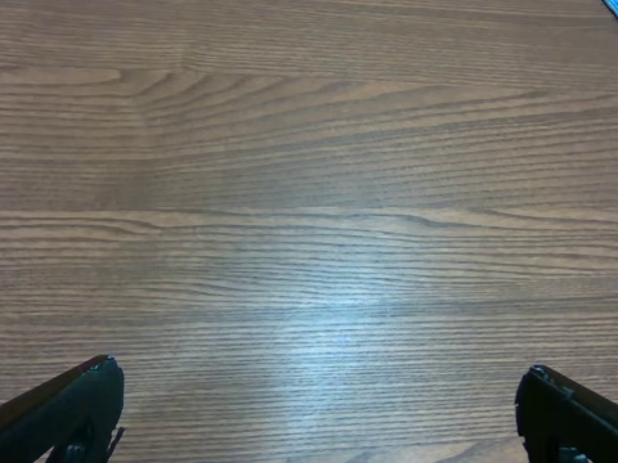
Depth reading at the point at column 604, row 337?
[a] 62.0 cm
[b] 14.1 cm
[c] 29.6 cm
[c]
How far into the scene is the point at column 34, row 400, counting from the camera?
[a] 1.6 cm
[b] 3.4 cm
[c] 7.1 cm
[c]
Depth to the point at column 489, row 230, please.
[a] 9.5 cm
[b] 14.2 cm
[c] 31.7 cm
[d] 21.3 cm
[c]
Estimate, in the real 3D scene, the distance from the point at column 604, row 337 to the point at column 380, row 215.
[a] 18.7 cm
[b] 11.6 cm
[c] 30.0 cm
[a]
Looking at this photo, what's the depth of the point at column 580, row 142?
[a] 36.0 cm
[b] 21.9 cm
[c] 13.3 cm
[a]
which one is more distant the point at column 71, row 25 or the point at column 93, row 319
[a] the point at column 71, row 25
[b] the point at column 93, row 319
[a]
What's the z-distance of the point at column 380, row 215 from the camera?
[a] 19.5 cm
[b] 49.8 cm
[c] 31.2 cm
[c]
